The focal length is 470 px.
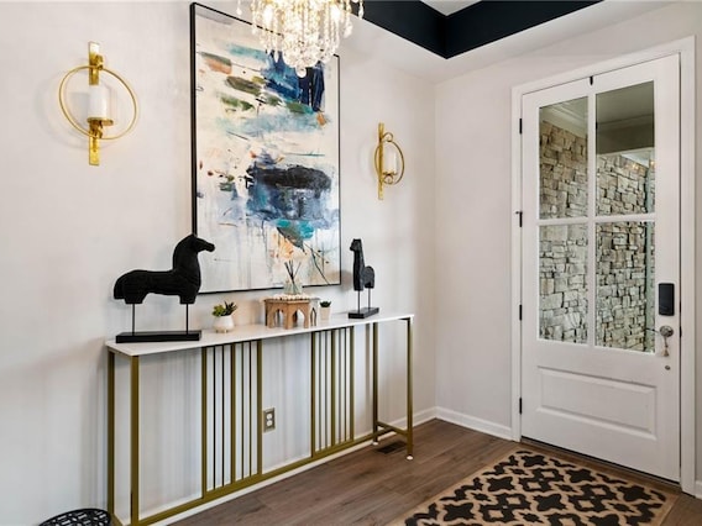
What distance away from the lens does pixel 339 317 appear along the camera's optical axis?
2820 mm

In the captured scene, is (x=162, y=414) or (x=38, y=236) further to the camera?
(x=162, y=414)

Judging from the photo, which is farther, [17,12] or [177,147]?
[177,147]

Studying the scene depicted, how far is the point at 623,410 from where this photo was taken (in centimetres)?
271

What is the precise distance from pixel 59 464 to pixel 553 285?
280 cm

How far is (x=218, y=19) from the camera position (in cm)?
236

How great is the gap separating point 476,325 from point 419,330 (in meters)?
0.42

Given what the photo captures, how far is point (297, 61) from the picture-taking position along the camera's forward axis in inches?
71.8

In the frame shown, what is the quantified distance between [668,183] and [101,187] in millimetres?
2837

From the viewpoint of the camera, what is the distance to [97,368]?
79.2 inches

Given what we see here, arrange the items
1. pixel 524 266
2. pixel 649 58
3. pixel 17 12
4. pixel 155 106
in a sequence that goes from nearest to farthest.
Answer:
pixel 17 12, pixel 155 106, pixel 649 58, pixel 524 266

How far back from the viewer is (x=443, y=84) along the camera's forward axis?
3615 mm

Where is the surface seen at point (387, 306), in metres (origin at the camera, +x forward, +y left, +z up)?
(3.31, -0.26, -0.31)

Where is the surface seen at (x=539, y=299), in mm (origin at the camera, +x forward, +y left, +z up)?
(3071, -1227, -237)

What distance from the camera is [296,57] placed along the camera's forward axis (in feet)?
5.95

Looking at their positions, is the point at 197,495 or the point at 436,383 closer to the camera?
the point at 197,495

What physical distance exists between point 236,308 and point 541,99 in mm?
2327

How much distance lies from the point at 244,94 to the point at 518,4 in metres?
1.76

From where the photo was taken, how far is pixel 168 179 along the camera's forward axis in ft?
7.27

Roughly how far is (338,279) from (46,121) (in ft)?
5.60

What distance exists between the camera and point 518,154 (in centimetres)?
315

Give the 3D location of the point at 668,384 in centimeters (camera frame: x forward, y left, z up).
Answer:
(255, -171, -66)

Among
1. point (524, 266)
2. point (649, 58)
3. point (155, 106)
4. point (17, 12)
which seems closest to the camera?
point (17, 12)
